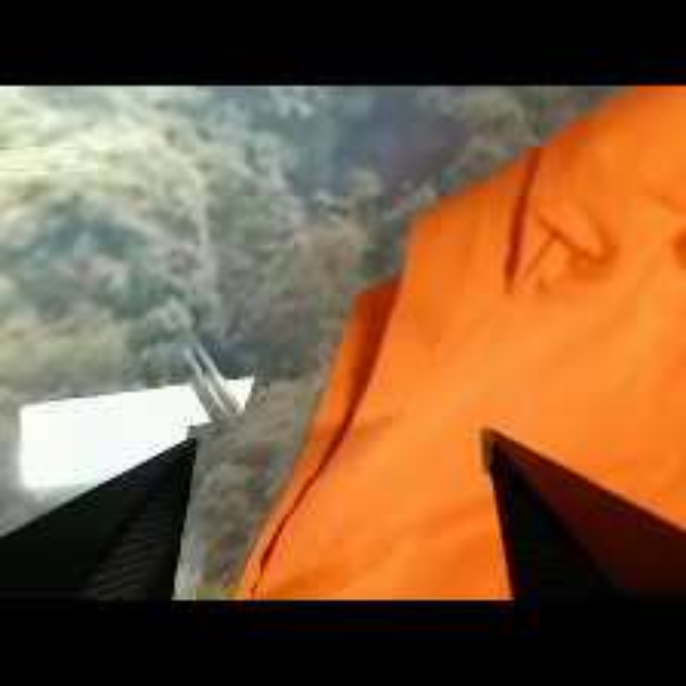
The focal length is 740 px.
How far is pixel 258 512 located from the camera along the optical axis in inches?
7.81

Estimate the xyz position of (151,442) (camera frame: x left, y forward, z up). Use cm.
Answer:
(3.9, 17.1, -2.0)

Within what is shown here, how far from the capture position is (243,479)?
0.619 feet

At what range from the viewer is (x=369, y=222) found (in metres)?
0.170

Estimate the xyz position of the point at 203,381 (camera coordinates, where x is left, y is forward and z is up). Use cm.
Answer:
(2.7, 17.0, -0.6)

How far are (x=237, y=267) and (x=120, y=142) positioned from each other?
0.037 meters

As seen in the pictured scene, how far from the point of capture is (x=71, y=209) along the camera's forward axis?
0.138 m

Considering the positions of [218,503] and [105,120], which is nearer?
[105,120]

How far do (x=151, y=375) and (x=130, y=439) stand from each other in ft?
0.056

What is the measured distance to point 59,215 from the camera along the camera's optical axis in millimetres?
137

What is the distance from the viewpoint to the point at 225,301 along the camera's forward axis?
0.534 feet

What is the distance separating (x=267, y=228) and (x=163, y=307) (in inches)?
1.11

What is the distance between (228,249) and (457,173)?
0.059m

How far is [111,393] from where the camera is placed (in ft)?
0.527

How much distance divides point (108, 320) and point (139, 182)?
30 millimetres

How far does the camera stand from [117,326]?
0.504 ft

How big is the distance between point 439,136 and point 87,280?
8.3 cm

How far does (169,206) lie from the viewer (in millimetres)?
147

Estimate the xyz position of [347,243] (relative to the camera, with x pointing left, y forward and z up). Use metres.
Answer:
(-0.006, 0.170, 0.026)

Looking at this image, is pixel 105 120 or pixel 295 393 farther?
pixel 295 393
